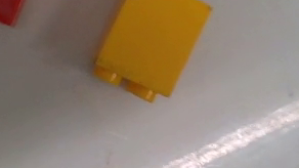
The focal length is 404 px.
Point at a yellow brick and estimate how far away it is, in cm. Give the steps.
Location: (152, 36)
Edge pixels: (112, 19), (188, 57)
Span in pixels = √((188 − 112)² + (57 − 19)²) = 85 px
Actual span ≈ 3.2 cm
Distance from the camera = focal length × actual span ÷ span in pixels = 404 × 3.2 ÷ 85 = 15.2 cm
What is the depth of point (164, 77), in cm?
15.3
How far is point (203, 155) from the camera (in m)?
0.19
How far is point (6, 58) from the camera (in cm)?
17.4
